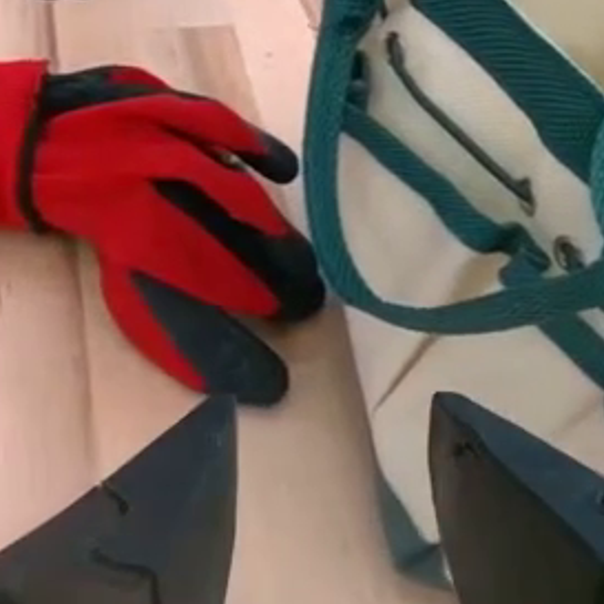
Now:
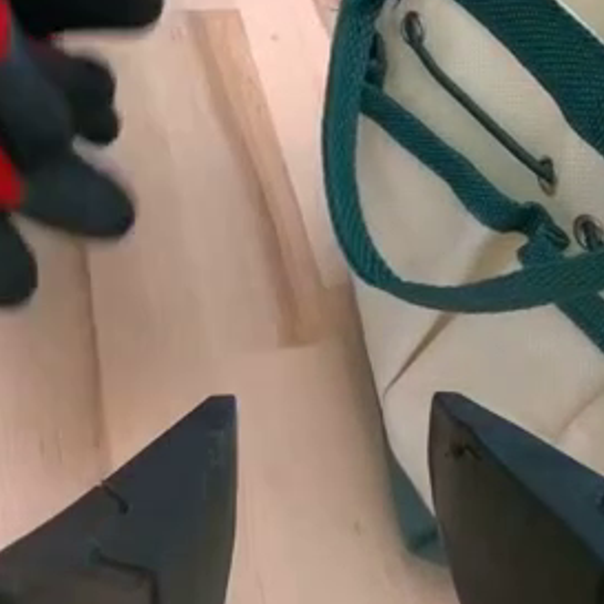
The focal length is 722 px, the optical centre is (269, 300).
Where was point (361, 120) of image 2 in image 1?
[343, 140]
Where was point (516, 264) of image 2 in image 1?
[497, 285]
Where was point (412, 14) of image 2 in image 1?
[393, 35]
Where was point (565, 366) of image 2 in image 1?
[549, 386]
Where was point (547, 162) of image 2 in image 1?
[526, 183]
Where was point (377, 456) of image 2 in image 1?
[365, 476]
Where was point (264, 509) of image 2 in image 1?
[253, 529]
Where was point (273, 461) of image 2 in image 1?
[262, 480]
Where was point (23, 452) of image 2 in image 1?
[11, 471]
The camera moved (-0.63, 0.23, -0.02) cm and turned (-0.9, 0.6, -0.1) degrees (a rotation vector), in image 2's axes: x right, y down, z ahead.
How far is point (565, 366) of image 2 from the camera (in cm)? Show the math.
Same point in image 1: (549, 386)
Lens distortion: small
Without the rotation = (549, 386) rotated by (0.9, -0.6, 0.1) degrees = (540, 375)
Parallax in x = 540 − 565 = -25 px
Pixels from centre = 540 − 269 = 271 px
Depth = (focal length × move right − pixels from centre × move ahead) / parallax = (722 × (-0.63) − 271 × (-0.02)) / (-25) = (-454.86 − (-5.42)) / (-25) = -449.44 / (-25) = 18.0 cm
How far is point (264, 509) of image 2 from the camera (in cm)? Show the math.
Same point in image 1: (253, 529)
Lens distortion: small
Without the rotation = (253, 529) rotated by (0.9, -0.6, 0.1) degrees = (245, 517)
Parallax in x = 245 − 264 = -19 px
Pixels from centre = 245 − 269 = -24 px
Depth = (focal length × move right − pixels from centre × move ahead) / parallax = (722 × (-0.63) − (-24) × (-0.02)) / (-19) = (-454.86 − 0.48) / (-19) = -455.34 / (-19) = 24.0 cm
